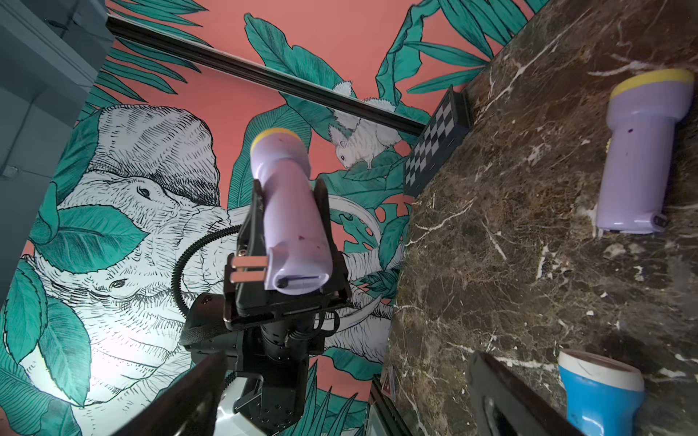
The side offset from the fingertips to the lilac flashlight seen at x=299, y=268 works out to 25 mm left.
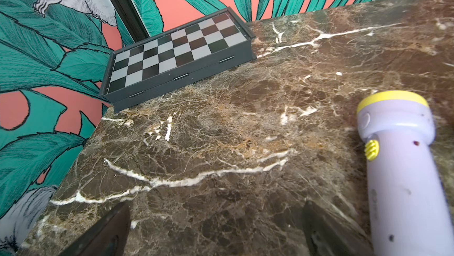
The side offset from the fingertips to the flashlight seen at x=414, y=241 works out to 116 mm right.
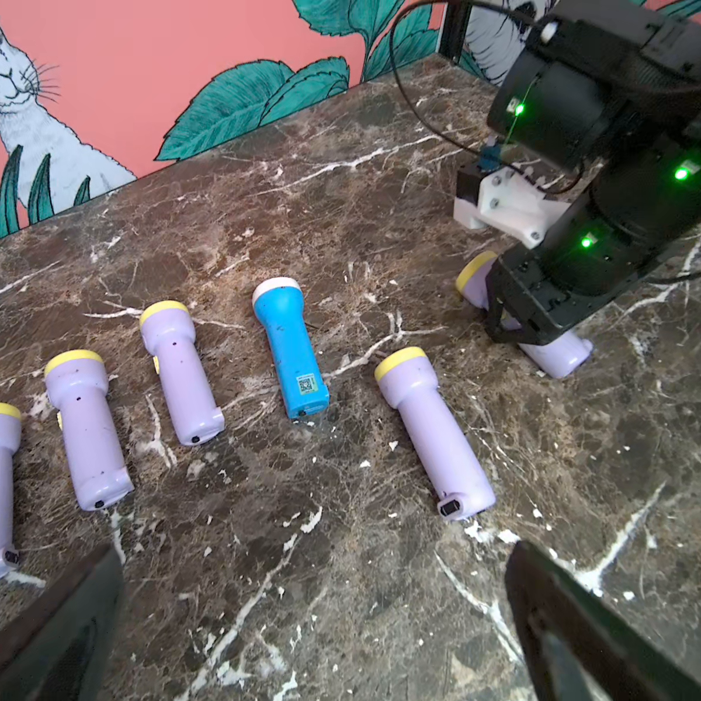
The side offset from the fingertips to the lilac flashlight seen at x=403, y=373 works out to 74 mm right.
